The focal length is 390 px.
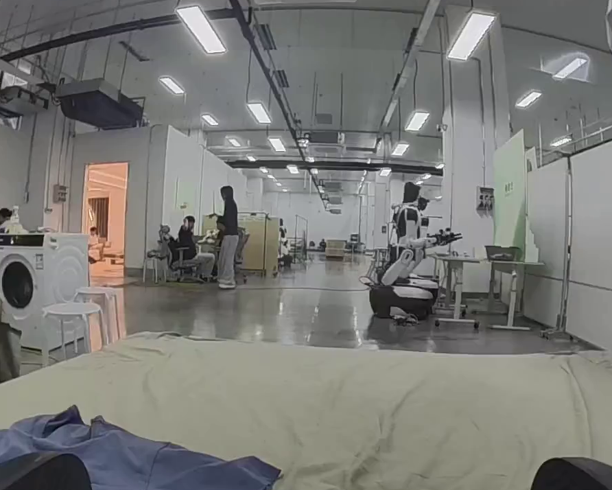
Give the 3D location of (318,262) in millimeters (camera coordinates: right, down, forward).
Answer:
(252, 347, 7748)

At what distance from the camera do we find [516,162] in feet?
12.915

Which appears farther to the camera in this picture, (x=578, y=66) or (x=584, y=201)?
(x=578, y=66)

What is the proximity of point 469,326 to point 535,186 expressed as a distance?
5.990 feet

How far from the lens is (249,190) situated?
831.9 cm

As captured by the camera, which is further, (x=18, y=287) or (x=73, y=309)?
(x=18, y=287)

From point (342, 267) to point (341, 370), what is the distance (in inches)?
258.39

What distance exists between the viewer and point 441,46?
6.662 meters

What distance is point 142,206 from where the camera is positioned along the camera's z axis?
7181 millimetres

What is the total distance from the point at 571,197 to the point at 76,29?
858.8cm

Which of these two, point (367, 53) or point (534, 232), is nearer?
point (534, 232)

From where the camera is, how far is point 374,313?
15.082 feet

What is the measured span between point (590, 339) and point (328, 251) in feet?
18.145

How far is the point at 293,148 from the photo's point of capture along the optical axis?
8.692 metres

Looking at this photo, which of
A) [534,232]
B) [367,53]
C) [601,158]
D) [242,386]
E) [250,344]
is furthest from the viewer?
[367,53]

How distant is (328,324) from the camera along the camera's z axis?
403.7 centimetres

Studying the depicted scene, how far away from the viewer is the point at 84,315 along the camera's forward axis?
5.701ft

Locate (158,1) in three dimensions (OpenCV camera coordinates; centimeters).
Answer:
(-257.0, -427.2, 568.5)

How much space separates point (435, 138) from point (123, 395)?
8554 mm

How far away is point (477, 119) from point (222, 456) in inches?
272.46

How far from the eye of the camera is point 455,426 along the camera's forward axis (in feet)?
2.238

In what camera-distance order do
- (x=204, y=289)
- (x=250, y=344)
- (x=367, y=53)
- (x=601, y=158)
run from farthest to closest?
1. (x=367, y=53)
2. (x=204, y=289)
3. (x=601, y=158)
4. (x=250, y=344)

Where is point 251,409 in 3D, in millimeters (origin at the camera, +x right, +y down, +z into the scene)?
(-115, 342, 760)
